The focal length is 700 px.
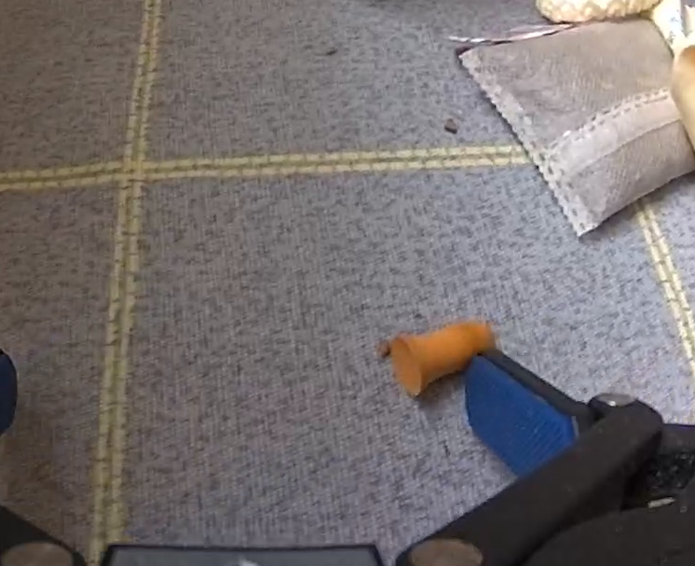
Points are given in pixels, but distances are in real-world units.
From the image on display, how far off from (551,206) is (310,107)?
77 mm

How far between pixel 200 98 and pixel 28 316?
0.283ft

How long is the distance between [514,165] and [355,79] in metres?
0.057

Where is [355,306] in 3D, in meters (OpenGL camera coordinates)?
(0.002, -0.006, -0.171)

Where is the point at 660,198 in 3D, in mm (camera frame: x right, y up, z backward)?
(96, 23, -194)

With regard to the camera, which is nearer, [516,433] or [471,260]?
[516,433]

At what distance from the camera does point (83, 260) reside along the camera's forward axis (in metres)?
0.172

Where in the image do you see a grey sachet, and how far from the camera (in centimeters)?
[590, 126], 18.8 centimeters

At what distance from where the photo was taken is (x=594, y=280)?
7.04 inches

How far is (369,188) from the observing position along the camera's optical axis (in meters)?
0.190

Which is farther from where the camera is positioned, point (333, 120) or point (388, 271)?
point (333, 120)

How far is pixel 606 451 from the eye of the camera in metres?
0.087

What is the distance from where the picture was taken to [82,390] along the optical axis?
154mm

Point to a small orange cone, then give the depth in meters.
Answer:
(436, 354), 0.153 meters

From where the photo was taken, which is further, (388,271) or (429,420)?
(388,271)

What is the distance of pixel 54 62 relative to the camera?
0.212 m

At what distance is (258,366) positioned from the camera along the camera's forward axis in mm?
160

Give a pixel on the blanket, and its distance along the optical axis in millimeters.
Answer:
(156, 144), 194 millimeters

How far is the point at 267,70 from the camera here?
0.213 metres
